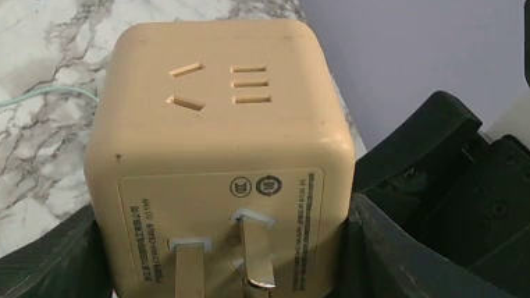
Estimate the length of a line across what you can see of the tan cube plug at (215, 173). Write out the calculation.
True size ~ 5.4 cm
Opposite edges: (86, 176), (352, 171)
Apparent size = sqrt((352 - 86)**2 + (176 - 171)**2) = 266 px
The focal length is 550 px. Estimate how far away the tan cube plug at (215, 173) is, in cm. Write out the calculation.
Depth = focal length * true size / apparent size = 550 * 5.4 / 266 = 11.2 cm
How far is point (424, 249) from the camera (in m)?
0.104
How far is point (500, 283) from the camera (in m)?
0.156
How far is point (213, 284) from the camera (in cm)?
12.8
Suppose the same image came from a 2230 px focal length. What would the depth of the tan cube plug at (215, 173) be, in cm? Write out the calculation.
Depth = focal length * true size / apparent size = 2230 * 5.4 / 266 = 45.3 cm
